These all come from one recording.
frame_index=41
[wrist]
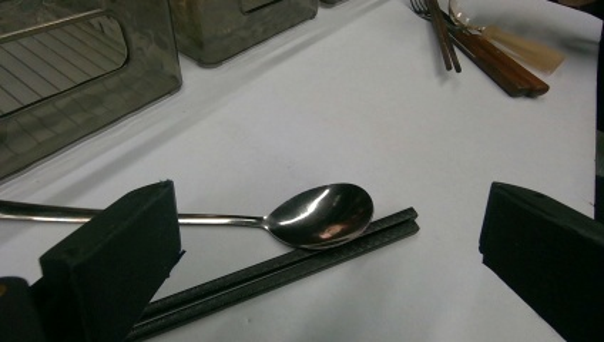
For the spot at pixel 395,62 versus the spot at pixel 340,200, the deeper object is the spot at pixel 395,62.
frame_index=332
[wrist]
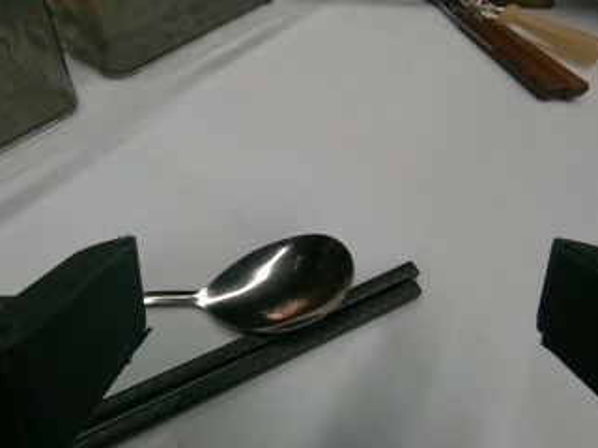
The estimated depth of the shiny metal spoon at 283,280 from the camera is 13.8 centimeters.
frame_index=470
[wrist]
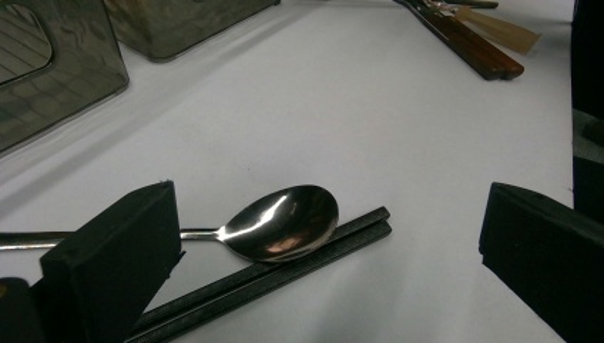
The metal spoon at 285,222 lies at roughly 13.5 centimeters from the camera.
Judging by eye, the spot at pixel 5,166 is 14.7 centimeters from the camera.
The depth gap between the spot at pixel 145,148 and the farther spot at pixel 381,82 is 7.1 centimeters.
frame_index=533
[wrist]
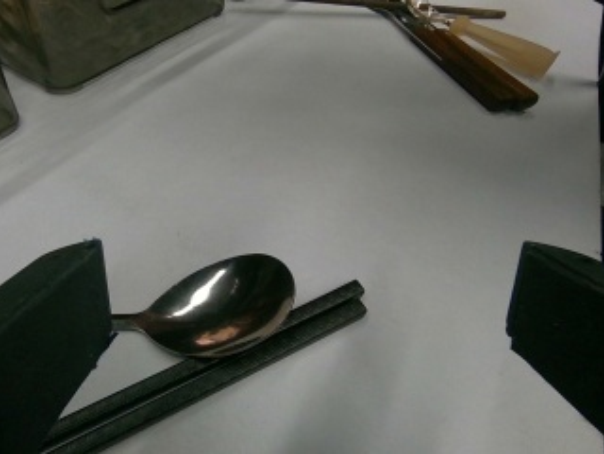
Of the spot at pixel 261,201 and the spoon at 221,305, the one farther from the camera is the spot at pixel 261,201.
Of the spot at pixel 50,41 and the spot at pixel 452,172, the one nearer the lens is the spot at pixel 50,41.
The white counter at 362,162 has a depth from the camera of 21.7 centimeters.
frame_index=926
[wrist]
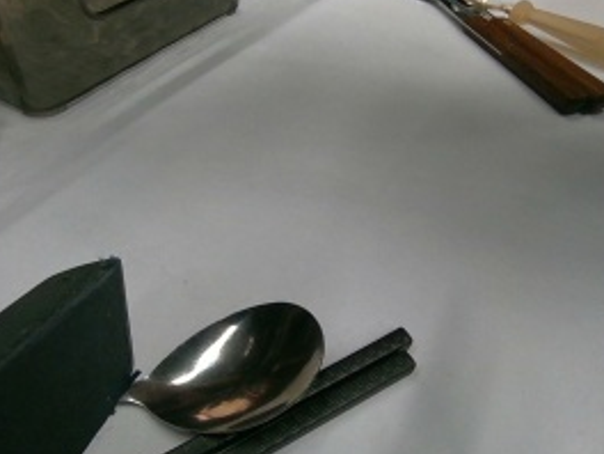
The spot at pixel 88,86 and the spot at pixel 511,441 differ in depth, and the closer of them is the spot at pixel 511,441.
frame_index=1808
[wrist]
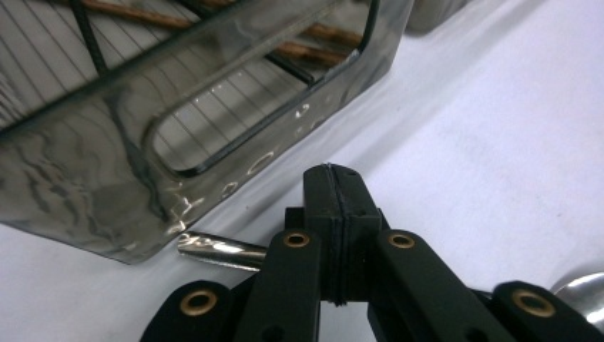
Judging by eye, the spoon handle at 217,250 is 12.0 centimeters from the camera.
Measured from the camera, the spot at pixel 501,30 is 17.3 centimeters away.
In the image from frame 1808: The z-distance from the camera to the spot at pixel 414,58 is 16.4 centimeters.
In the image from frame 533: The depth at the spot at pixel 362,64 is 28.5 centimeters.
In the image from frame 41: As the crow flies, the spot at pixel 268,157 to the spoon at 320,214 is 5.4 centimeters.
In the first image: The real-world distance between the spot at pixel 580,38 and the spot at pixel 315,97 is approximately 38.4 centimeters.
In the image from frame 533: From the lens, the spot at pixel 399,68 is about 29.2 centimeters away.
